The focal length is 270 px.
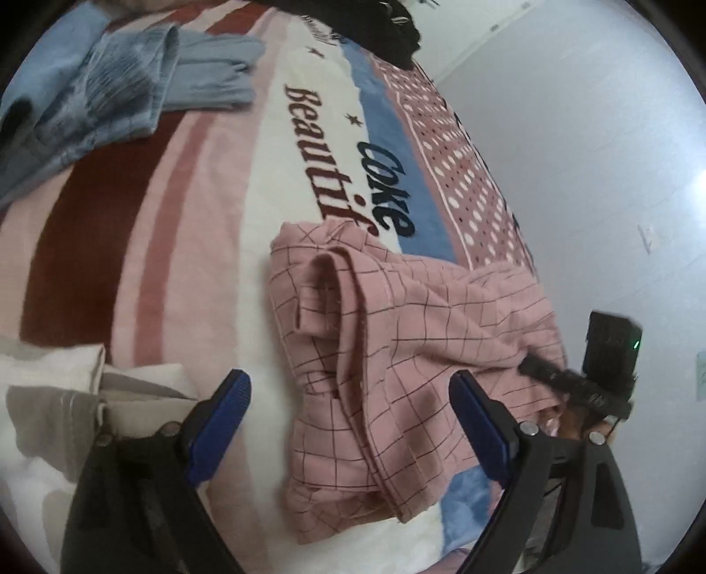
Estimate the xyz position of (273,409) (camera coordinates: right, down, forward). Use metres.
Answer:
(-0.043, 0.062, 0.135)

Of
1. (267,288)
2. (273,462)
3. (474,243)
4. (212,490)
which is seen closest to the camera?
(212,490)

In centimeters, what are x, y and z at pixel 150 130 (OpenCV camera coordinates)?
(-15.5, -12.8, 13.4)

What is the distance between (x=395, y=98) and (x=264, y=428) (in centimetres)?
54.9

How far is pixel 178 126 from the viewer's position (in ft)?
0.515

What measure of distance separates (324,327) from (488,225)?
1.213ft

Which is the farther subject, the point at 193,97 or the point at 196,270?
the point at 193,97

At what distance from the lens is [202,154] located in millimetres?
164

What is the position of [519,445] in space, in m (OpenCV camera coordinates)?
(0.052, 0.046, 0.063)

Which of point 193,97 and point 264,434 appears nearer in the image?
point 264,434

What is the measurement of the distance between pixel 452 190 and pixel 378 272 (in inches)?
12.36

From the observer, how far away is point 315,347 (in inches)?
4.77

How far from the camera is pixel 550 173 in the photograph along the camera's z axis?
4.113 feet

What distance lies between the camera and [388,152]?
30.6 centimetres

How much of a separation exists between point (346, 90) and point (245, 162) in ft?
0.856

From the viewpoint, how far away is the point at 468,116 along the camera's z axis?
1.751 metres

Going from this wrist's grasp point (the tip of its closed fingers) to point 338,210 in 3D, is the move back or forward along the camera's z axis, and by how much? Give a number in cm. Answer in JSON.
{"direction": "forward", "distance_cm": 8.9}

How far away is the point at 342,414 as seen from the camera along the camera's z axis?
112 mm

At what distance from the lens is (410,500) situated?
9.9 cm

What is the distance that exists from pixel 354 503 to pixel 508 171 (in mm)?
2046

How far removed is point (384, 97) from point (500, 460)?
52.3 cm

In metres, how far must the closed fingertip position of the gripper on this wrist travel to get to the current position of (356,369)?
0.016

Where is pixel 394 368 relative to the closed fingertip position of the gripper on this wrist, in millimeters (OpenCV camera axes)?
(22, 1, 2)

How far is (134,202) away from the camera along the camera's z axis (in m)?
0.123

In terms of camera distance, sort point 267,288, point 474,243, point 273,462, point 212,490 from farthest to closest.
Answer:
1. point 474,243
2. point 267,288
3. point 273,462
4. point 212,490

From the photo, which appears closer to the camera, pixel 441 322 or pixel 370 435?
pixel 370 435

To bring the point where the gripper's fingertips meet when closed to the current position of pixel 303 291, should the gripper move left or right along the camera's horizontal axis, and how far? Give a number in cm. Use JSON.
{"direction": "left", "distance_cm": 2.1}
